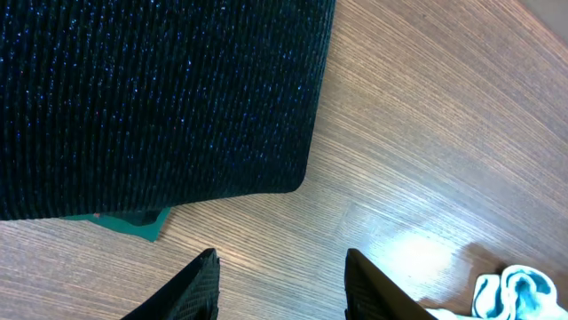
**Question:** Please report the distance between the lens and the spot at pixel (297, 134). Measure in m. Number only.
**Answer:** 0.131

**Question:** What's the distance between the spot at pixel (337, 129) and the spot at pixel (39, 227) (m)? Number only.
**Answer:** 0.255

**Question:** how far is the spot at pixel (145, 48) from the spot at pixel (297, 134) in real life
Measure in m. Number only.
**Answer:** 0.068

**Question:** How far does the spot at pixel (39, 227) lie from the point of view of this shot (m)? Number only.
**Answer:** 0.215

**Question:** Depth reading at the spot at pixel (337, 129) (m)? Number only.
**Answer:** 0.273

